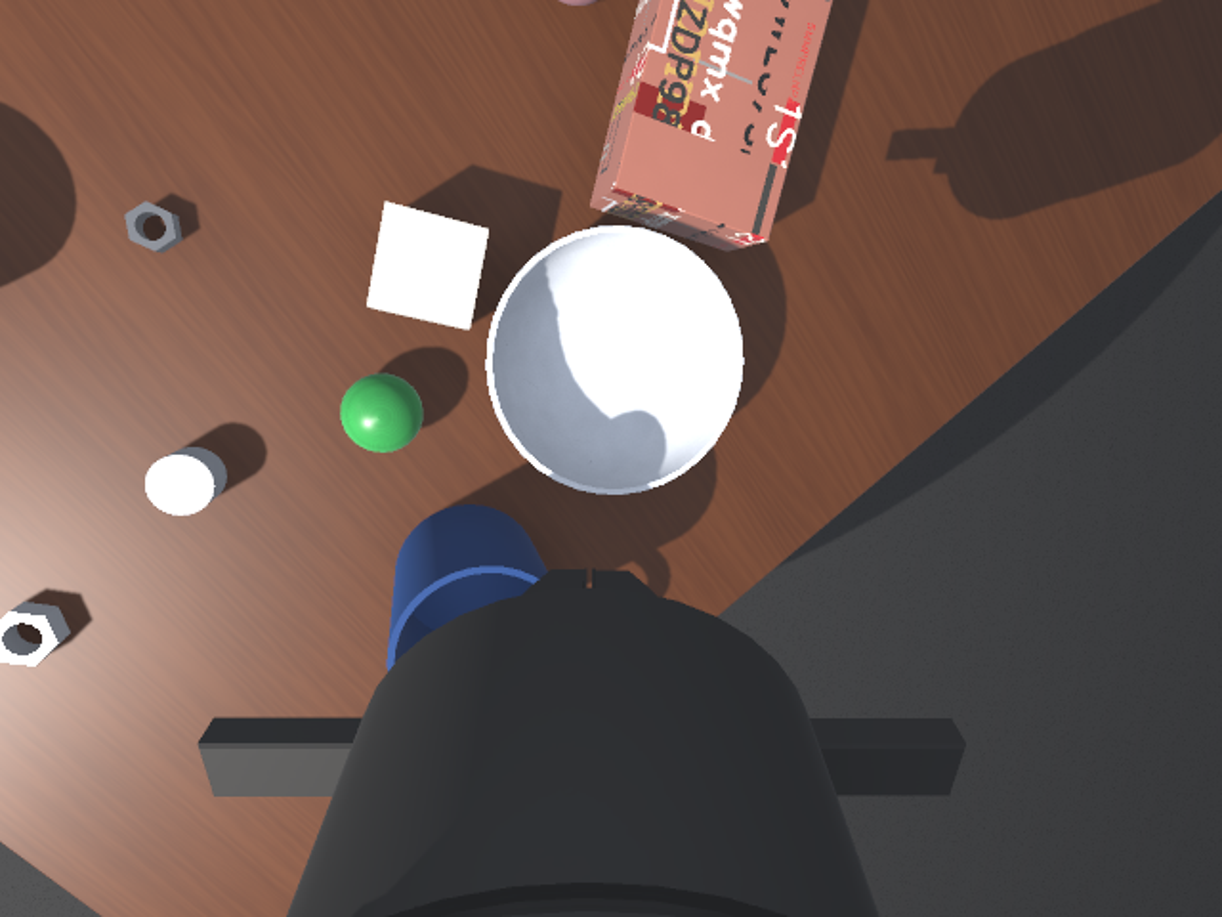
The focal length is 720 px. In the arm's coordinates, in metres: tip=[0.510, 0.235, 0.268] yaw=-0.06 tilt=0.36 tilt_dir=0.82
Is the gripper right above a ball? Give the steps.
Ball: pixel (380, 413)
Going straight down, the gripper lands at: (483, 427)
Error right in the image ≈ -0.052 m
Error up in the image ≈ 0.013 m
Image right, in the arm's axes = (cos(yaw), sin(yaw)) = (cos(-0.06), sin(-0.06)) = (0.998, -0.060)
Image up, in the arm's axes = (-sin(yaw), cos(yaw)) = (0.060, 0.998)
Move = error right × image right + error up × image up = -0.052 × (0.998, -0.060) + 0.013 × (0.060, 0.998) = (-0.051, 0.016) m
Target = tip + move = (0.510, 0.235) + (-0.051, 0.016) = (0.459, 0.251) m
Length of the move = √((-0.051)² + 0.016²) = 0.053 m
Lined up (within 0.02 m)? 0.053 ≥ 0.02, so no
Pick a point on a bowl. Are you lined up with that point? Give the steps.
Bowl: pixel (613, 360)
Going straight down, the gripper lands at: (483, 427)
Error right in the image ≈ 0.072 m
Error up in the image ≈ 0.037 m
Image right, in the arm's axes = (cos(yaw), sin(yaw)) = (cos(-0.06), sin(-0.06)) = (0.998, -0.060)
Image up, in the arm's axes = (-sin(yaw), cos(yaw)) = (0.060, 0.998)
Move = error right × image right + error up × image up = 0.072 × (0.998, -0.060) + 0.037 × (0.060, 0.998) = (0.074, 0.033) m
Target = tip + move = (0.510, 0.235) + (0.074, 0.033) = (0.584, 0.268) m
Length of the move = √(0.074² + 0.033²) = 0.081 m
Lined up (within 0.02 m)? 0.081 ≥ 0.02, so no
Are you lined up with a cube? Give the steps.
Cube: pixel (426, 266)
Going straight down, the gripper lands at: (483, 427)
Error right in the image ≈ -0.029 m
Error up in the image ≈ 0.081 m
Image right, in the arm's axes = (cos(yaw), sin(yaw)) = (cos(-0.06), sin(-0.06)) = (0.998, -0.060)
Image up, in the arm's axes = (-sin(yaw), cos(yaw)) = (0.060, 0.998)
Move = error right × image right + error up × image up = -0.029 × (0.998, -0.060) + 0.081 × (0.060, 0.998) = (-0.024, 0.083) m
Target = tip + move = (0.510, 0.235) + (-0.024, 0.083) = (0.486, 0.318) m
Length of the move = √((-0.024)² + 0.083²) = 0.086 m
Lined up (within 0.02 m)? 0.086 ≥ 0.02, so no
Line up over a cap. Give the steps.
Cap: pixel (186, 480)
Going straight down, the gripper lands at: (483, 427)
Error right in the image ≈ -0.142 m
Error up in the image ≈ -0.020 m
Image right, in the arm's axes = (cos(yaw), sin(yaw)) = (cos(-0.06), sin(-0.06)) = (0.998, -0.060)
Image up, in the arm's axes = (-sin(yaw), cos(yaw)) = (0.060, 0.998)
Move = error right × image right + error up × image up = -0.142 × (0.998, -0.060) + (-0.020) × (0.060, 0.998) = (-0.143, -0.011) m
Target = tip + move = (0.510, 0.235) + (-0.143, -0.011) = (0.367, 0.224) m
Length of the move = √((-0.143)² + (-0.011)²) = 0.143 m
Lined up before moving (within 0.02 m)? 0.143 ≥ 0.02, so no
